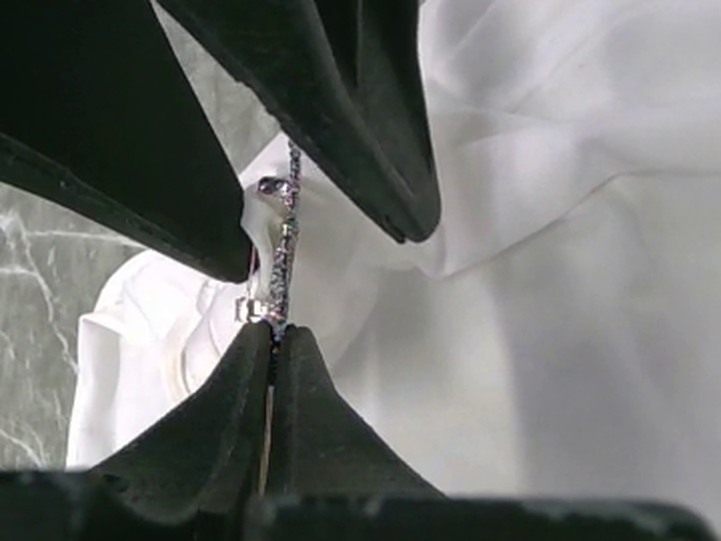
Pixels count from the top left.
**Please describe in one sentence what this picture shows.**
Black gripper fingers are positioned over white fabric lying on a grey, marble-patterned surface, with a thin, glittering item held between the tips of the lower pair.

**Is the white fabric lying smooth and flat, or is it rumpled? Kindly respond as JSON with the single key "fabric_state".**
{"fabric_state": "rumpled"}

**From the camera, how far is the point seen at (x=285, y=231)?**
5.5 inches.

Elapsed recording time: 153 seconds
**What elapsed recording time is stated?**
153 seconds

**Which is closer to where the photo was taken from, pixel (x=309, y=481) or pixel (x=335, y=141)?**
Pixel (x=309, y=481) is in front.

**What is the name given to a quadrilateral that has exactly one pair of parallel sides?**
Such a quadrilateral is called a trapezium, or a trapezoid in American usage.

